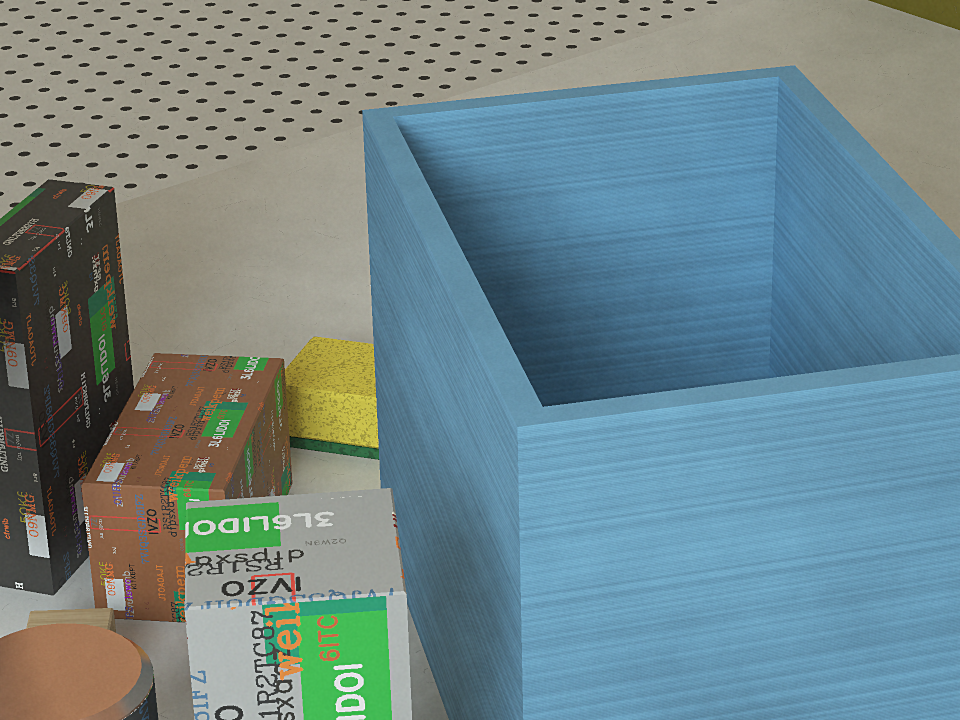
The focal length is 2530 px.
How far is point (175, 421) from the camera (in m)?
1.173
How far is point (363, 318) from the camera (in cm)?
142.6
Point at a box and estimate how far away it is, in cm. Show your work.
Pixel: (57, 373)
Opposite edges: (66, 581), (67, 181)
Apparent size = √((67 − 66)² + (581 − 181)²) = 400 px
Physical size ≈ 18.7 cm
Distance = focal length × physical size ÷ apparent size = 2530 × 18.7 ÷ 400 = 118.3 cm
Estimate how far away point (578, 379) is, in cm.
118.5
